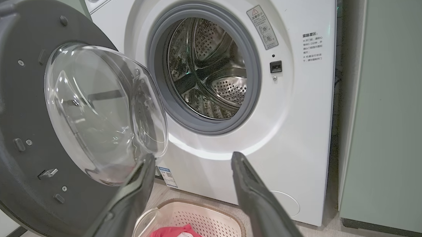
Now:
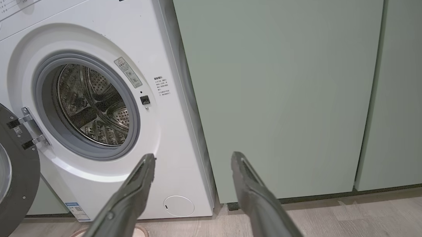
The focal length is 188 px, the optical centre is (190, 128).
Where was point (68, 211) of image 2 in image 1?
[159, 174]
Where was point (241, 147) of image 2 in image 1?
[411, 153]
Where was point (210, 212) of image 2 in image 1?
[320, 222]
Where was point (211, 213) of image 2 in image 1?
[320, 223]
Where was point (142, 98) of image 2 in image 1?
[272, 64]
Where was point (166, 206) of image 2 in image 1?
hidden
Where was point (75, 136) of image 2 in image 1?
[178, 103]
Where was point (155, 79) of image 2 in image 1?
[303, 37]
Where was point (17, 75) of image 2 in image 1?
[134, 32]
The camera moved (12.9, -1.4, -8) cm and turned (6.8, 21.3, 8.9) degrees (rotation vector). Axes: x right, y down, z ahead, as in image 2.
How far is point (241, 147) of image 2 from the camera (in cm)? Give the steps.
Match in image 1: (411, 153)
Lens distortion: too large to triangulate
Estimated depth ≈ 53.3 cm
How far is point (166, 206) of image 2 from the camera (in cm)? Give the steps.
Match in image 1: hidden, so can't triangulate
Estimated depth ≈ 68.1 cm
